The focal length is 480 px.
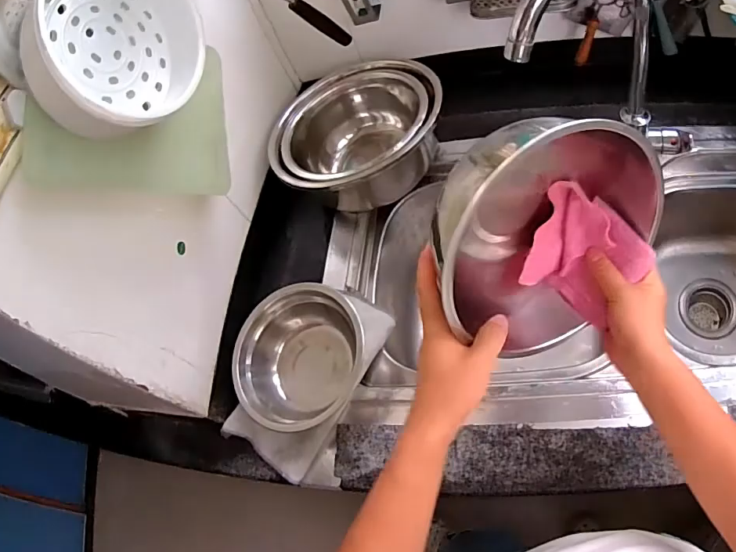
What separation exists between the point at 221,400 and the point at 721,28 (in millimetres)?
982

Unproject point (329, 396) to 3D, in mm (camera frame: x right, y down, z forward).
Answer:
(-55, 153, 612)

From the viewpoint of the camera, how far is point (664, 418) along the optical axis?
330 mm

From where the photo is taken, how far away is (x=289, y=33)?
0.801 meters

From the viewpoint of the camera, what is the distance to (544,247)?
41.9cm

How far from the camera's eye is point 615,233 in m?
0.389

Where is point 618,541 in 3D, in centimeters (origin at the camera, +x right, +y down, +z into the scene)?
(20.8, 24.3, 34.0)

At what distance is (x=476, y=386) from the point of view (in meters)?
0.348

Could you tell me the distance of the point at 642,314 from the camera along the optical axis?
35.6 cm

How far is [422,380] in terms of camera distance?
1.193ft

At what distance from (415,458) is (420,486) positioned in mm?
26

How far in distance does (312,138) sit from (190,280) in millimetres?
293

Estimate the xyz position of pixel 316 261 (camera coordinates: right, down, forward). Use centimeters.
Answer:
(-8.2, -2.2, 76.2)

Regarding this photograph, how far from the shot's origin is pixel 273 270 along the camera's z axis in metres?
0.776

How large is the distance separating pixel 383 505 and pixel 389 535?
0.029 meters

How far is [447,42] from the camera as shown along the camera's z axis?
2.501ft
